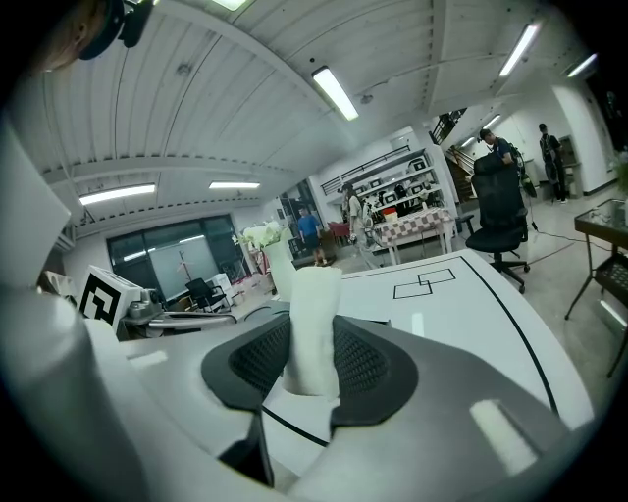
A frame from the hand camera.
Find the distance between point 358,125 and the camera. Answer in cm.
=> Point 358,125 sits about 270.7 centimeters away.
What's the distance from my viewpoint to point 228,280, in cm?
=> 355.3 centimeters.
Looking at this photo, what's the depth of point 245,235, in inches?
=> Depth: 18.6 inches.
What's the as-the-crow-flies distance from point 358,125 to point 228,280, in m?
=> Roughly 4.963 meters in a straight line.
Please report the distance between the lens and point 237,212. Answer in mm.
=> Looks like 4543 millimeters.
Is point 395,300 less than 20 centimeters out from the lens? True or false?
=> False.
